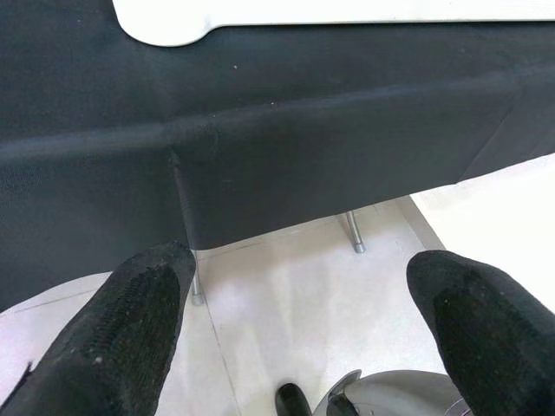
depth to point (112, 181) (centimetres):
18
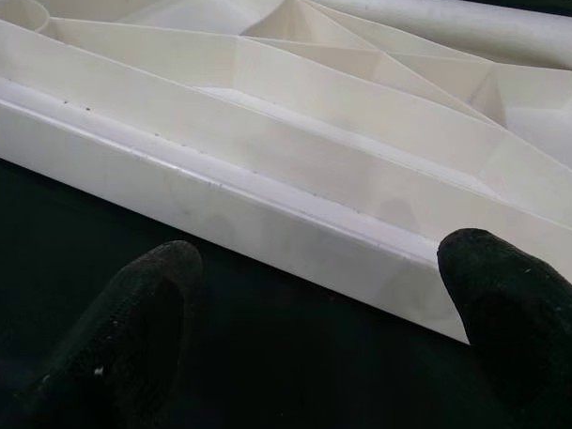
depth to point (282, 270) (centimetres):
16
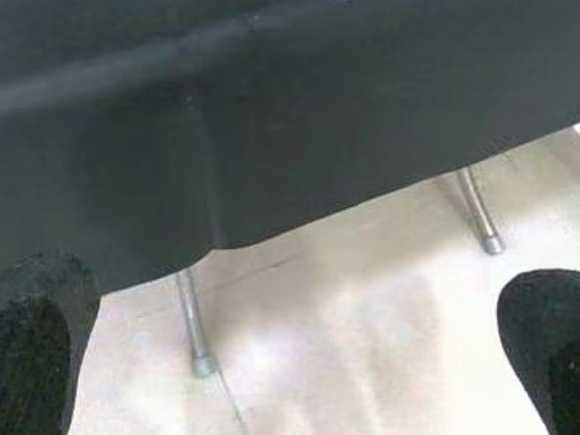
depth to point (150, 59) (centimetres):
21
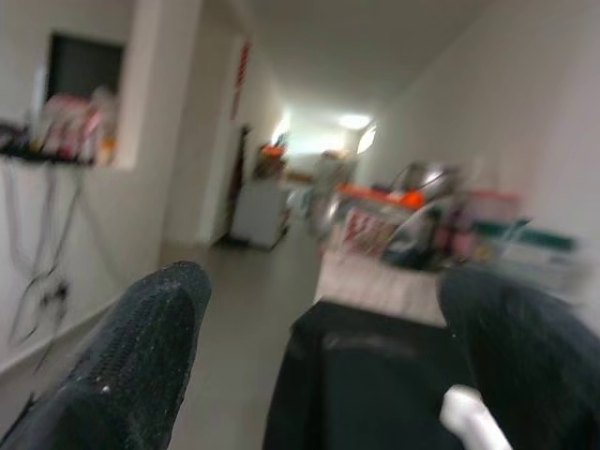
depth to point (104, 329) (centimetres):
7
